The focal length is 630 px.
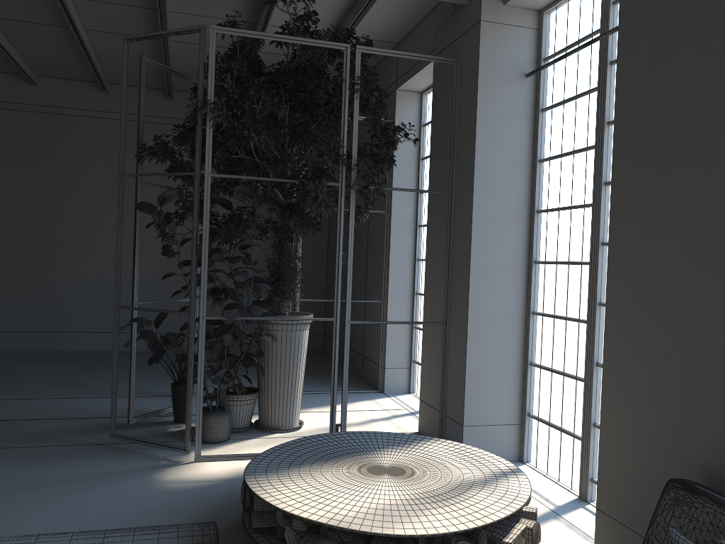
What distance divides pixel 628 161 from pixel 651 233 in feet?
1.43

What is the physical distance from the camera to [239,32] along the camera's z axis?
4.94 m

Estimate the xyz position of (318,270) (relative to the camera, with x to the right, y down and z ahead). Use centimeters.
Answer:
(-78, -3, 1112)

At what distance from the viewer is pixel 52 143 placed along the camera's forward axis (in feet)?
32.5

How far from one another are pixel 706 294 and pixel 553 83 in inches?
110

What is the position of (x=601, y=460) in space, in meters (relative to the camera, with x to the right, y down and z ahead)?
(1.31, 1.03, 3.44)

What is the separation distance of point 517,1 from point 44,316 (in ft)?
27.8

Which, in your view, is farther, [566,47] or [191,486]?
[566,47]

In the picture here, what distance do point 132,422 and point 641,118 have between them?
15.9 feet

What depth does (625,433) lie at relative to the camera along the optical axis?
326 centimetres

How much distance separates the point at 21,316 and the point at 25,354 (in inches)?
25.3

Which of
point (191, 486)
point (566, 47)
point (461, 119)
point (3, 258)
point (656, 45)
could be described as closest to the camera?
point (656, 45)

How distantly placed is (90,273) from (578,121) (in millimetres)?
8150

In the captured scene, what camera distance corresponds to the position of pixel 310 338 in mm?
11110

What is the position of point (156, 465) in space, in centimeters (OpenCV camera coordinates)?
(-158, 148, 482)

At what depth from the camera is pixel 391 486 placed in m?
3.51

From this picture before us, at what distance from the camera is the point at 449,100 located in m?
5.64

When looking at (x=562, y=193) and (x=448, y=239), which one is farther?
(x=448, y=239)

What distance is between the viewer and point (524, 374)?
207 inches

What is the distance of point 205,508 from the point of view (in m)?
4.03

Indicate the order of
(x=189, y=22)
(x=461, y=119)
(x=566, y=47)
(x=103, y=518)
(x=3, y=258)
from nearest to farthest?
(x=103, y=518)
(x=566, y=47)
(x=461, y=119)
(x=189, y=22)
(x=3, y=258)

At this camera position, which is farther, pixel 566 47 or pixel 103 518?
pixel 566 47

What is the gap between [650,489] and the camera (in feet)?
10.1
